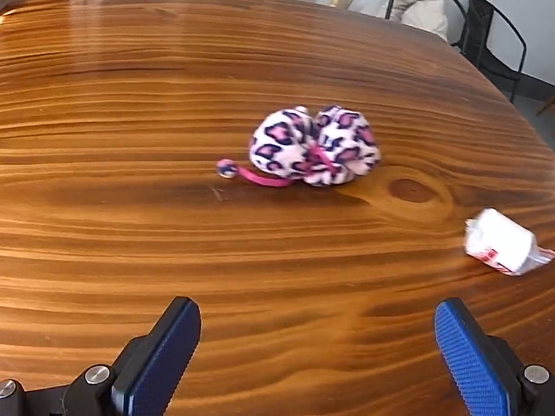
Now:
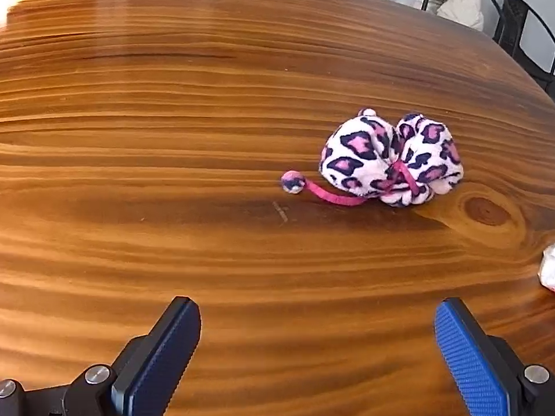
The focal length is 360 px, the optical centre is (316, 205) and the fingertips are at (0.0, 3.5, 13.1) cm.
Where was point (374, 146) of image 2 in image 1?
[292, 134]
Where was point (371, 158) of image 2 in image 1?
[288, 143]
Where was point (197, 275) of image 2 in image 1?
[145, 242]
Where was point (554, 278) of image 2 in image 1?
[475, 245]
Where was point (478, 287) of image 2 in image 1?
[398, 254]
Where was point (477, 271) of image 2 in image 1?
[398, 240]
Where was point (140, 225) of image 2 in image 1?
[102, 206]
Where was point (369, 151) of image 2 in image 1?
[287, 138]
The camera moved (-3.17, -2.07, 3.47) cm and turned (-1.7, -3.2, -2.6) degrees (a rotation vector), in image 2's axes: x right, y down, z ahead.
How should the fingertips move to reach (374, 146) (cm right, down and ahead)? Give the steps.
Match in image 1: (292, 134)
Lens distortion: small
Without the rotation = (292, 134) rotated by (1.7, 3.2, 2.6) degrees = (316, 122)
Parallax in x = 316 - 374 = -58 px
Pixels from centre = 316 - 316 = 0 px
Depth = (focal length * move right - pixels from centre * move ahead) / parallax = (360 * (-3.17) - 0 * 3.47) / (-58) = (-1141.2 - 0) / (-58) = -1141.2 / (-58) = 19.7 cm
Right of the camera = (x - centre x) * depth / focal length = (374 - 316) * 19.7 / 360 = 3.2 cm
Down from the camera = (y - centre y) * depth / focal length = (146 - 205) * 19.7 / 360 = -3.2 cm
Offset = (right, down, depth) - fingertips = (3.2, -3.2, 19.7) - (0.0, 3.5, 13.1) = (3.2, -6.7, 6.6) cm
Would the fingertips close on that exact spot? no
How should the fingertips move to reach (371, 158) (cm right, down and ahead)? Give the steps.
Match in image 1: (288, 143)
Lens distortion: small
Without the rotation = (288, 143) rotated by (1.7, 3.2, 2.6) degrees = (311, 131)
Parallax in x = 311 - 371 = -60 px
Pixels from centre = 311 - 316 = -5 px
Depth = (focal length * move right - pixels from centre * move ahead) / parallax = (360 * (-3.17) - (-5) * 3.47) / (-60) = (-1141.2 - (-17.35)) / (-60) = -1123.85 / (-60) = 18.7 cm
Right of the camera = (x - centre x) * depth / focal length = (371 - 316) * 18.7 / 360 = 2.9 cm
Down from the camera = (y - centre y) * depth / focal length = (158 - 205) * 18.7 / 360 = -2.4 cm
Offset = (right, down, depth) - fingertips = (2.9, -2.4, 18.7) - (0.0, 3.5, 13.1) = (2.9, -5.9, 5.6) cm
Would the fingertips close on that exact spot? no
